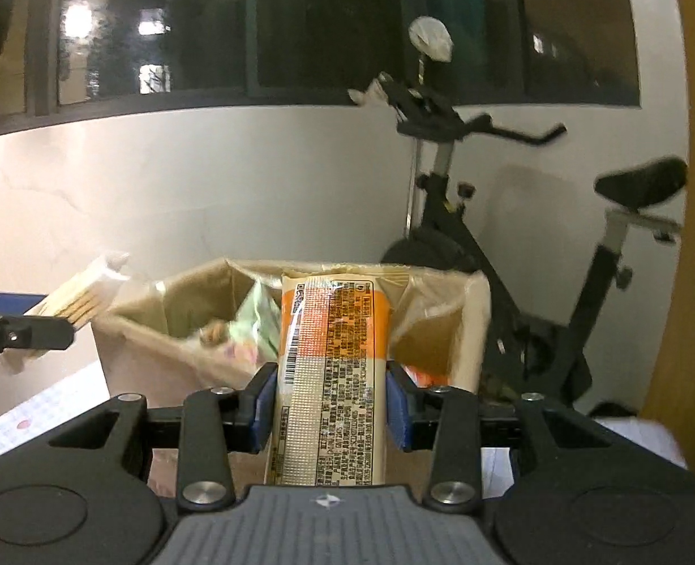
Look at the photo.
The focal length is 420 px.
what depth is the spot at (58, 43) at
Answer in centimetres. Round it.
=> 92 cm
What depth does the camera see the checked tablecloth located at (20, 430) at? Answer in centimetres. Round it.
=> 44 cm
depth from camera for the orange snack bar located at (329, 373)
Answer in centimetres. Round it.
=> 12 cm
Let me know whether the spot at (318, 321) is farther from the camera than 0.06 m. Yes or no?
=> yes
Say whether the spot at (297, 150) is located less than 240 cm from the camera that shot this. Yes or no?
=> yes
